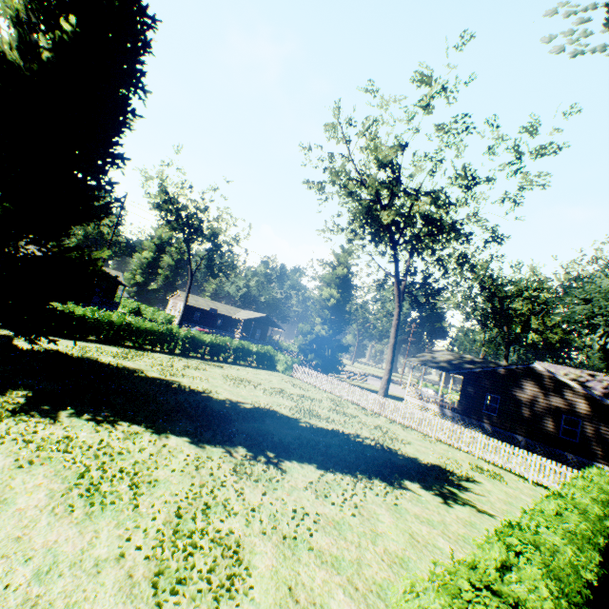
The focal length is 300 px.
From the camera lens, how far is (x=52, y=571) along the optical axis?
13.9 ft

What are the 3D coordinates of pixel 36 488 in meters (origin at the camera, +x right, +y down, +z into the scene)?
(-5.05, 3.47, 5.74)

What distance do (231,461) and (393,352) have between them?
58.7 ft

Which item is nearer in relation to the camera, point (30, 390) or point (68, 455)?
point (68, 455)

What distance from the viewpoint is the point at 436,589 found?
3273mm

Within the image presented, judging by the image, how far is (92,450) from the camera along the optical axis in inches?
297

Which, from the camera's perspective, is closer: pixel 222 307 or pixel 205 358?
pixel 205 358

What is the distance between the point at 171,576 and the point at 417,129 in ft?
71.3

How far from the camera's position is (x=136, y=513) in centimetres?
579

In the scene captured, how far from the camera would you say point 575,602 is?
408 cm

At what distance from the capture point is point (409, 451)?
14984mm

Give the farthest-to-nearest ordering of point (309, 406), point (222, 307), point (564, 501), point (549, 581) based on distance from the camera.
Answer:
point (222, 307) > point (309, 406) > point (564, 501) > point (549, 581)

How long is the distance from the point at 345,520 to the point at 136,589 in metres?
4.81

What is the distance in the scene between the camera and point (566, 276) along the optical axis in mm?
38469

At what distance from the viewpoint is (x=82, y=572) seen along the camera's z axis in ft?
14.2

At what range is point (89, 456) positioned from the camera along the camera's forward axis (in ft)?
23.8

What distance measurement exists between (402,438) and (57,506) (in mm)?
15561

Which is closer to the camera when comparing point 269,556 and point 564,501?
point 269,556

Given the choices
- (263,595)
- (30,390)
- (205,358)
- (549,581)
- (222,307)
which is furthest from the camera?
(222,307)

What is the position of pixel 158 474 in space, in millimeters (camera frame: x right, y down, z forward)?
(-3489, 4057, 7273)

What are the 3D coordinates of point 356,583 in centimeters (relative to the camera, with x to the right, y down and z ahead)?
(94, 505, 551)

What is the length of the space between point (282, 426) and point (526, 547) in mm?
9671

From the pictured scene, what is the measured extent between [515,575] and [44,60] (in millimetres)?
19861
